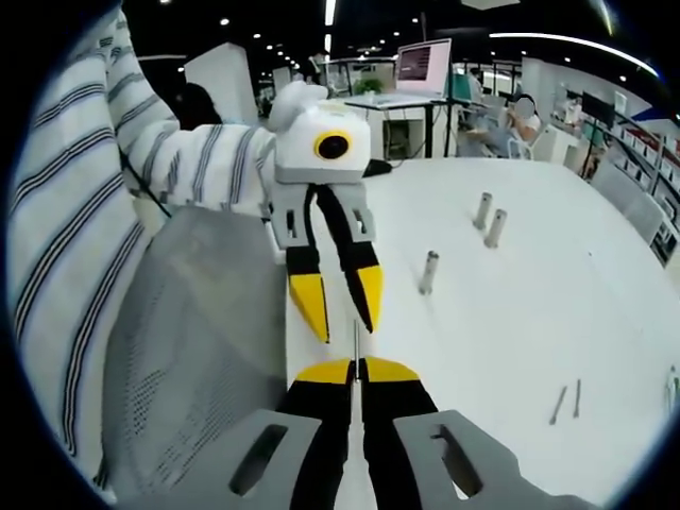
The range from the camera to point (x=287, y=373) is 21.1 centimeters.
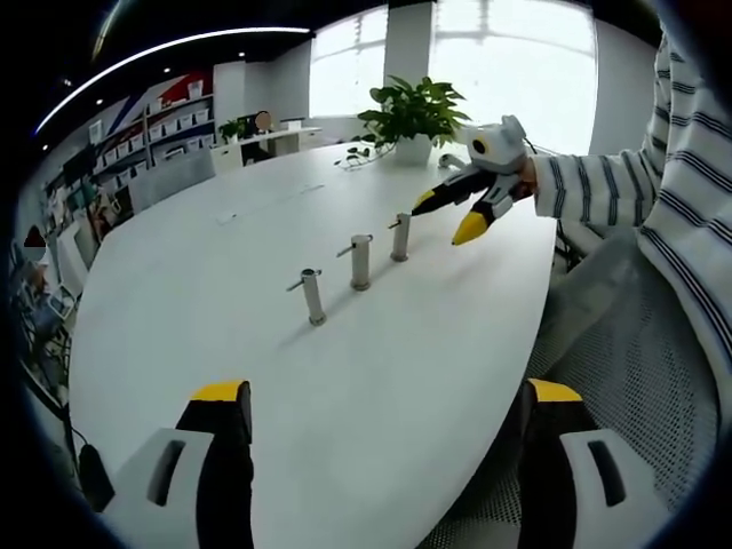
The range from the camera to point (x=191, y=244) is 36.5 centimeters.
